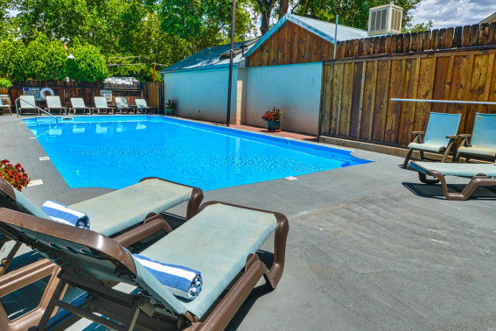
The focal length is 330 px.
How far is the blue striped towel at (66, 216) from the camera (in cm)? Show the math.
Opposite edges: (41, 206), (90, 225)
Physical span ≈ 32.8 cm
Span in the image = √((90 − 41)² + (225 − 206)²) = 53 px
Distance from the camera = focal length × physical span ÷ span in the image = 330 × 32.8 ÷ 53 = 204.2 cm
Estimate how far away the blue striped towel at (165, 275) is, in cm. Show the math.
Opposite edges: (132, 257), (202, 277)
Physical span ≈ 34.4 cm
Span in the image = √((202 − 132)² + (277 − 257)²) = 73 px
Distance from the camera = focal length × physical span ÷ span in the image = 330 × 34.4 ÷ 73 = 155.5 cm
